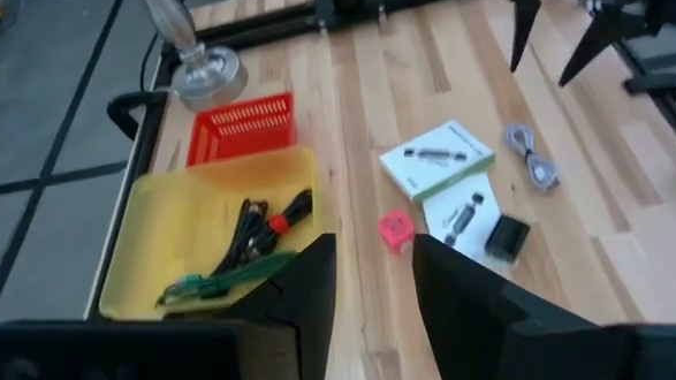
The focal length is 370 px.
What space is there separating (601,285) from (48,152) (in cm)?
261.8

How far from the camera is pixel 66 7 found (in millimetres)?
3114

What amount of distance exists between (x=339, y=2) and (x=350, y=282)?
0.498m

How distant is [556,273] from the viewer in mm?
387

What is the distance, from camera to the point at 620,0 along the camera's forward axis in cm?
29.8

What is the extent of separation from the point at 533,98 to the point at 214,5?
69.1cm

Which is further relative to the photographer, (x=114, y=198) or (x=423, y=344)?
(x=114, y=198)

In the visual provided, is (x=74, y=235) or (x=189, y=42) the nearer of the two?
(x=189, y=42)

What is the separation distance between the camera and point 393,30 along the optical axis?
64.6 cm

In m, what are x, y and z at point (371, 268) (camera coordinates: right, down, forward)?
(0.039, 0.092, 0.436)

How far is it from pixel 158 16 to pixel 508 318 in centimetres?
63.3

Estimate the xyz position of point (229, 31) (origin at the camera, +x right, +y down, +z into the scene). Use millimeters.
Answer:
(-216, -316, 742)

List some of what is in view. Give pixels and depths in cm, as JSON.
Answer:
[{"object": "small black block", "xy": [507, 236], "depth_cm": 37.1}]

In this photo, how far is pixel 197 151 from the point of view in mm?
534

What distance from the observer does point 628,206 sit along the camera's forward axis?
0.405 metres

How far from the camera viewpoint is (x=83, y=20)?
2.918 metres

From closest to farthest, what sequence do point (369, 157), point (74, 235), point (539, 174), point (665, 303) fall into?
point (665, 303) → point (539, 174) → point (369, 157) → point (74, 235)

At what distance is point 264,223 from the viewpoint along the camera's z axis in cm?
46.7
